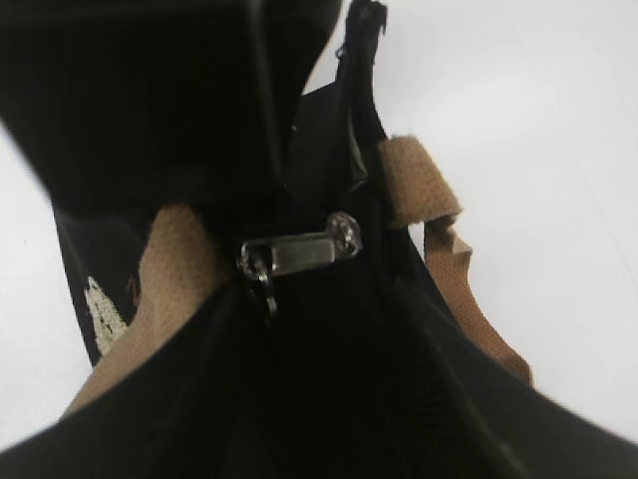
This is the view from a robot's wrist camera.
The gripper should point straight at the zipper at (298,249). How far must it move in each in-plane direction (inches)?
Left 0.2 in; up 1.0 in
